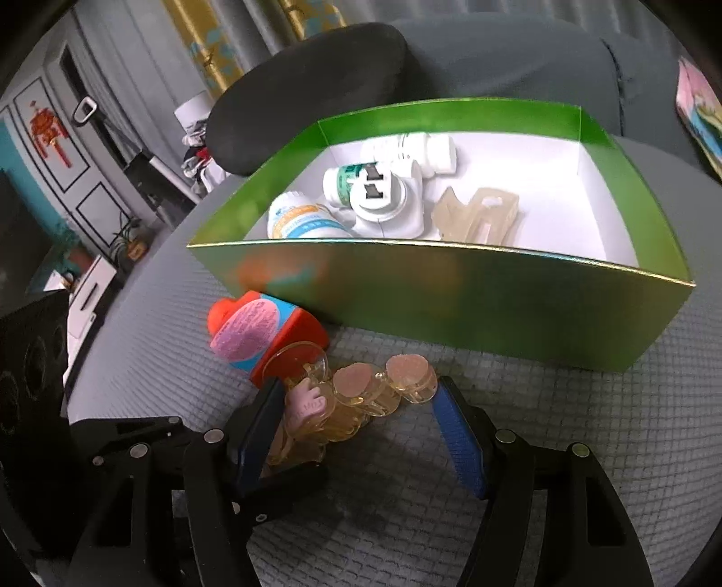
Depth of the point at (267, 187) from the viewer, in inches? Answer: I'd estimate 8.5 in.
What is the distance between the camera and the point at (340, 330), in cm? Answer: The camera is 16.5 cm from the point at (340, 330).
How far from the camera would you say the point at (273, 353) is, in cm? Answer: It's roughly 12.9 cm from the lens.
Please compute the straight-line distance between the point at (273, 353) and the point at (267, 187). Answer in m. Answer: approx 0.158 m
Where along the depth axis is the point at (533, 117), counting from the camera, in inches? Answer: That's 6.2 in.
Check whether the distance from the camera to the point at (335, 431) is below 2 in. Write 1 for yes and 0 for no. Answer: 0
